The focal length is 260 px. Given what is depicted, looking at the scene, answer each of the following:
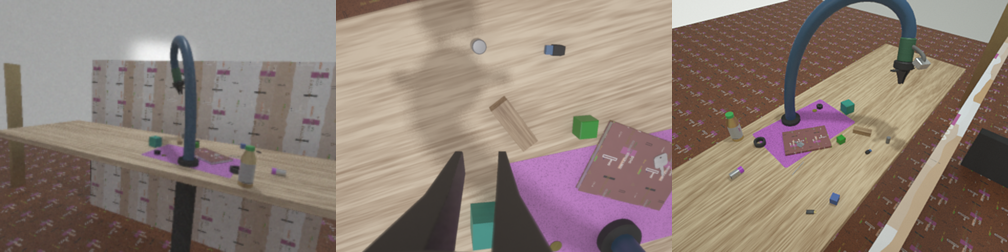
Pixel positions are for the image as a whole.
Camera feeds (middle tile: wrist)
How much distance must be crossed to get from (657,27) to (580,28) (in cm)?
12.5

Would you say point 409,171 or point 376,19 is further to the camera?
point 409,171

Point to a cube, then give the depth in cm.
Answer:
(585, 127), 39.7 cm

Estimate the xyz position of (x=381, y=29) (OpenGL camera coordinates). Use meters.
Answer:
(-0.151, 0.119, -0.325)

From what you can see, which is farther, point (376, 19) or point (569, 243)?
point (569, 243)

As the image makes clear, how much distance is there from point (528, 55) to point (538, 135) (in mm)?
126

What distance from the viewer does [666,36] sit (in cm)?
40.2

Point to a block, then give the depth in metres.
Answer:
(513,123), 0.379 metres

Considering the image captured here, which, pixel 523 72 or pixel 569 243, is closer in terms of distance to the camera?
pixel 523 72

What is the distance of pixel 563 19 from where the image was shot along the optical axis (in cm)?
36.4

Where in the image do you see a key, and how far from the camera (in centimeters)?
(660, 162), 46.9 centimeters

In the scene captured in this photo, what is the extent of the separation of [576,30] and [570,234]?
37.1 cm

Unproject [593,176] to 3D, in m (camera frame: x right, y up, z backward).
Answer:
(0.155, -0.088, -0.454)

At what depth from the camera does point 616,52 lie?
39.6 cm

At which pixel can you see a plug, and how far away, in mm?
(554, 49), 363 mm

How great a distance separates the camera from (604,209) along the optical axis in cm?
50.2

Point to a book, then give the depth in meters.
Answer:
(633,167), 0.465 meters

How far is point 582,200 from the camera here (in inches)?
19.00

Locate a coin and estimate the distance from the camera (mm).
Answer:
(556,246), 507 mm

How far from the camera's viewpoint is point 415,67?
0.348 m

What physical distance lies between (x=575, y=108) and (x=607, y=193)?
7.02 inches

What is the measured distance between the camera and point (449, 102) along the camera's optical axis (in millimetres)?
373

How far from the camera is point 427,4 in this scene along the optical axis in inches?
12.81
